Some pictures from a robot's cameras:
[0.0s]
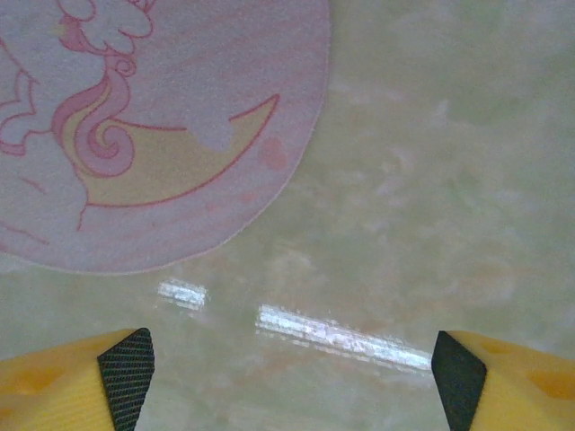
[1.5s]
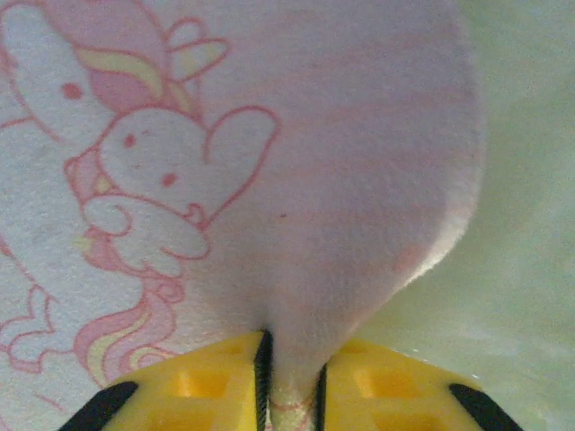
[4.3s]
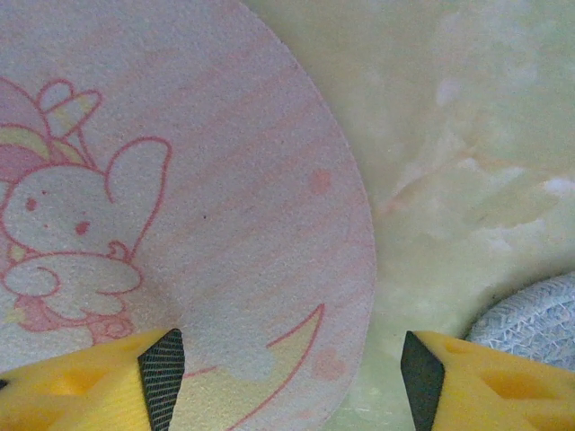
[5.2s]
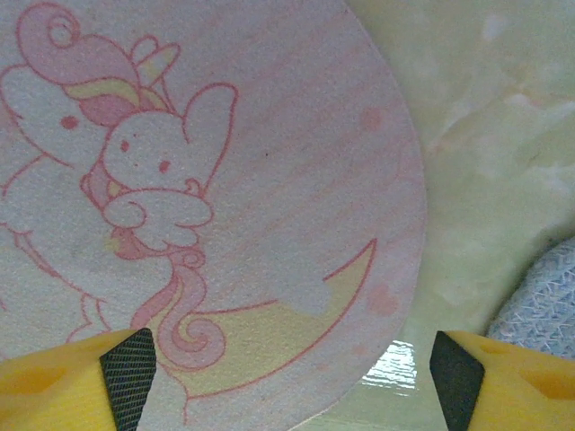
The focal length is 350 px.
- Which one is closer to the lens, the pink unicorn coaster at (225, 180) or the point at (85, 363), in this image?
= point at (85, 363)
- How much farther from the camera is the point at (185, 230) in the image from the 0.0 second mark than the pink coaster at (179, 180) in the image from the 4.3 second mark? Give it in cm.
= 6
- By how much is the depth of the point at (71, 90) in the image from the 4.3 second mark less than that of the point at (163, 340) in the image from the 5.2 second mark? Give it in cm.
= 4
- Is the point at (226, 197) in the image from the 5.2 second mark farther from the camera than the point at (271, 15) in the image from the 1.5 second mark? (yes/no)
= Yes.
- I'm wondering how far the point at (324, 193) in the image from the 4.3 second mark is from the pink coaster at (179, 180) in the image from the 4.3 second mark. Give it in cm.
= 4
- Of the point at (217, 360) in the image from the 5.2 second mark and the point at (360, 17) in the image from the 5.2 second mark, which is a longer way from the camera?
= point at (217, 360) in the image from the 5.2 second mark
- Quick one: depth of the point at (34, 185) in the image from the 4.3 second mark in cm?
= 8
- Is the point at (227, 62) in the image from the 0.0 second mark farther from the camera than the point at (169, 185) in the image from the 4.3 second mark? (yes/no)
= Yes.
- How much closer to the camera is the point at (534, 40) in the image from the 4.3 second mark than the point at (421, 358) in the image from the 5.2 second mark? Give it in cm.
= 4
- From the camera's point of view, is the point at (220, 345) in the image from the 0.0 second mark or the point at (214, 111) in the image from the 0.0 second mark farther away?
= point at (220, 345) in the image from the 0.0 second mark
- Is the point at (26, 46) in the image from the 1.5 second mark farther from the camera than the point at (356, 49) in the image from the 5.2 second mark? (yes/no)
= No.
